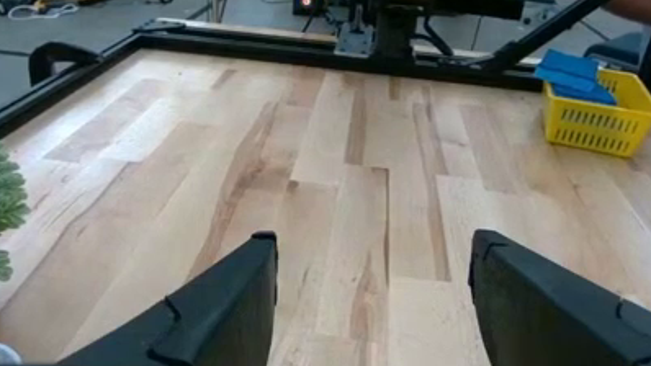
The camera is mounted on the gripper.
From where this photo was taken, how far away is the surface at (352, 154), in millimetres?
Its depth is about 524 mm.

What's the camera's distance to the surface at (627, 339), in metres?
It's about 0.064 m away.

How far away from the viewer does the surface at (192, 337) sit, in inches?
It's about 2.5 in away.

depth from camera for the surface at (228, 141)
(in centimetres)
Depth: 52.8 cm.

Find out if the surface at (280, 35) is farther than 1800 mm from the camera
no

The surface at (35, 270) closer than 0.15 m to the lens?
no

